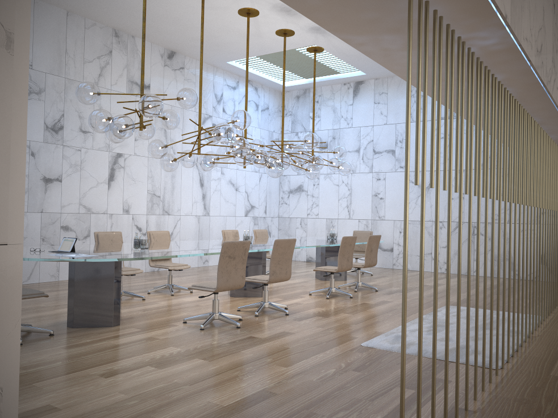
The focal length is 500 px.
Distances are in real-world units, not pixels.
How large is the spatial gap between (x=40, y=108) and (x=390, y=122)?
825cm

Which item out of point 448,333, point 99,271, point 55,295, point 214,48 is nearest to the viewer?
point 448,333

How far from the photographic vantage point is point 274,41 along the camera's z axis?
10.7m

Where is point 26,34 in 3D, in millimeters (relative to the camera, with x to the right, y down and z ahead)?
(-314, -218, 630)

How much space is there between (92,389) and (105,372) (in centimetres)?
38

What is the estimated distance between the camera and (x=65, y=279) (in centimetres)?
939

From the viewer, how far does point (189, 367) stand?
4253 mm

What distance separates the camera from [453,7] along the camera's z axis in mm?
2853

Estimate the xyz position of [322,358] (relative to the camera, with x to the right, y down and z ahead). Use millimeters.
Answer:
(398, 1366, 4614)

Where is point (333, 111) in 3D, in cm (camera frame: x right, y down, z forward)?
(152, -272, 1407)

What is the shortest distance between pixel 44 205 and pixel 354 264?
5.64 metres

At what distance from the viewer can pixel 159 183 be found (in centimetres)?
1123

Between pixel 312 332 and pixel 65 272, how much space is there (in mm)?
5757

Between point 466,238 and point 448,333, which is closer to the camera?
point 448,333

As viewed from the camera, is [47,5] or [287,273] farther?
[47,5]

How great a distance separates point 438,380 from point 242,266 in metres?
2.67

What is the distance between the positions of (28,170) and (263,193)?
269 inches

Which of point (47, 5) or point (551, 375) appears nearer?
point (551, 375)

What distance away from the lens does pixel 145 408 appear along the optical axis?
3333mm

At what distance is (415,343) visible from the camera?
5147mm

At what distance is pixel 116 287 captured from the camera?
18.8ft

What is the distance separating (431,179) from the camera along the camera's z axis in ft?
9.06

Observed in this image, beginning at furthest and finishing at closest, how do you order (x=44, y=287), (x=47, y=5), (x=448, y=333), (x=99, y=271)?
(x=47, y=5) → (x=44, y=287) → (x=99, y=271) → (x=448, y=333)
